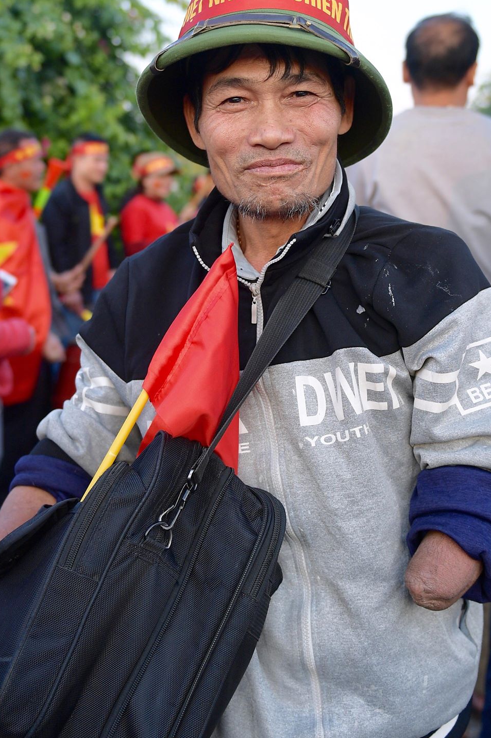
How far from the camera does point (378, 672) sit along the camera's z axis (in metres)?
1.40

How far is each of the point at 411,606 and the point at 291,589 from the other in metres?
0.22

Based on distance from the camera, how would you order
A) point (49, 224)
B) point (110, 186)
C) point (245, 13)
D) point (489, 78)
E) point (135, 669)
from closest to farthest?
point (135, 669) < point (245, 13) < point (49, 224) < point (110, 186) < point (489, 78)

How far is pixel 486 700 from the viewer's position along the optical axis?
221cm

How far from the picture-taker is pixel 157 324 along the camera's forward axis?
1608 mm

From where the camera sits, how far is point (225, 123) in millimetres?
1541

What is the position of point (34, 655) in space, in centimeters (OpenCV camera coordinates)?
(-31, 42, 117)

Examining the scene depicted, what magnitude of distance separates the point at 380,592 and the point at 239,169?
0.82 meters

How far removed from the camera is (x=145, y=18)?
6.85 meters

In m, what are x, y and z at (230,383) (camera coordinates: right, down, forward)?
(-0.03, 0.02, 1.37)

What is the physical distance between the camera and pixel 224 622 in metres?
1.24

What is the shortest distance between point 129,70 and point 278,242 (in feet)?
19.2

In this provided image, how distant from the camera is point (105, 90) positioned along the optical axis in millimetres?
6846

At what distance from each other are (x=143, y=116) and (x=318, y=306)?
618 millimetres

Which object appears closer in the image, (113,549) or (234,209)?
(113,549)

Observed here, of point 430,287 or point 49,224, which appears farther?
point 49,224

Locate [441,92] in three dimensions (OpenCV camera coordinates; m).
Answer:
(0.74, -1.05, 3.08)

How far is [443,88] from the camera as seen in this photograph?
3.07m

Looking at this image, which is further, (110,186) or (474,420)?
(110,186)

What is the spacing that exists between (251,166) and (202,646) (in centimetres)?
85

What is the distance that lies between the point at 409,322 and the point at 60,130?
226 inches

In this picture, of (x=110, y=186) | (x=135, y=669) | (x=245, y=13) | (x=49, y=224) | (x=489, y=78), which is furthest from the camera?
(x=489, y=78)

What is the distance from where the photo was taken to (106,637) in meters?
1.19
